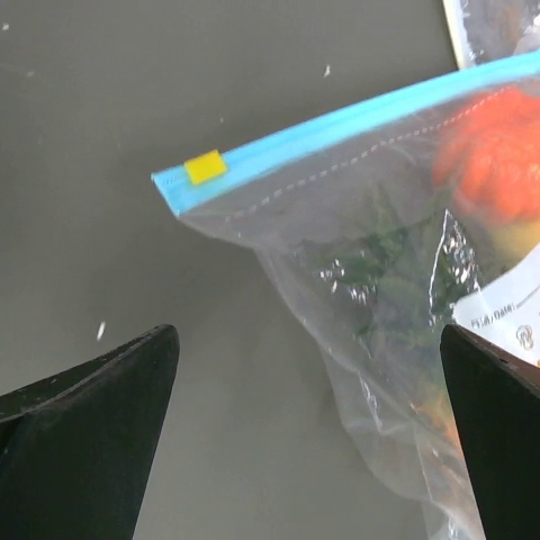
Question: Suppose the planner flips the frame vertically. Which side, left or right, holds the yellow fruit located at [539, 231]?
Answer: right

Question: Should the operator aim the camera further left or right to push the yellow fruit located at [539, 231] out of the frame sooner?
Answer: left

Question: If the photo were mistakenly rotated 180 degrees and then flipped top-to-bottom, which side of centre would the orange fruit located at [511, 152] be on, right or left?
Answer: left

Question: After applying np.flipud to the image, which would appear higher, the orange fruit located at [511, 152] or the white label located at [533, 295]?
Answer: the white label

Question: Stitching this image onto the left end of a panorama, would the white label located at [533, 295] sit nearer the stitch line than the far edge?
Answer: yes

